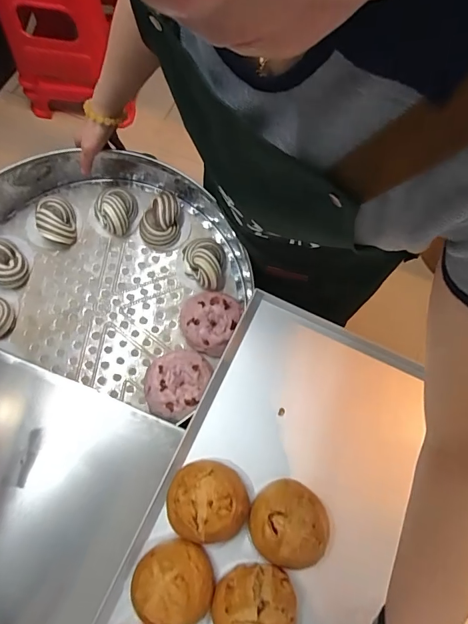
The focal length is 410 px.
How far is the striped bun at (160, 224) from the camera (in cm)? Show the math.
Edges: (160, 192), (160, 249)
Actual size ~ 10.3 cm
Size in pixels = 249 - 192 = 57 px
Distance = focal length * actual size / size in pixels = 410 * 10.3 / 57 = 74.1 cm
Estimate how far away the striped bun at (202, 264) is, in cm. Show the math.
Edges: (204, 238), (204, 290)
Actual size ~ 9.0 cm
Size in pixels = 290 - 238 = 52 px
Distance = focal length * actual size / size in pixels = 410 * 9.0 / 52 = 71.0 cm
